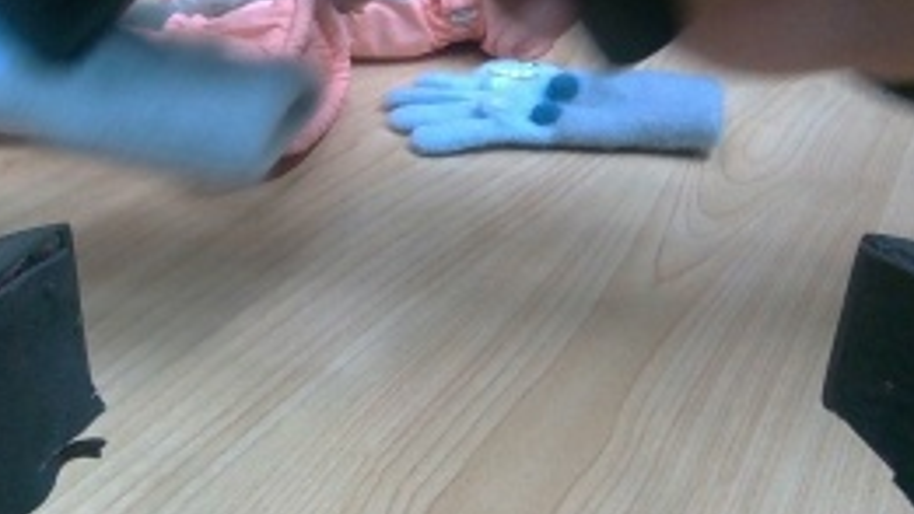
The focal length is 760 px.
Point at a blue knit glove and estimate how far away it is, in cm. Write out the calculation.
Pixel: (523, 103)
Edge pixels: (386, 106), (719, 106)
Apparent span = 719 - 386 = 333 px
Real span ≈ 13.3 cm
Depth = focal length * real span / apparent span = 760 * 13.3 / 333 = 30.4 cm
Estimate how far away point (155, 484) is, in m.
0.160
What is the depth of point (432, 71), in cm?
36.7
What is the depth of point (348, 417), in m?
0.177
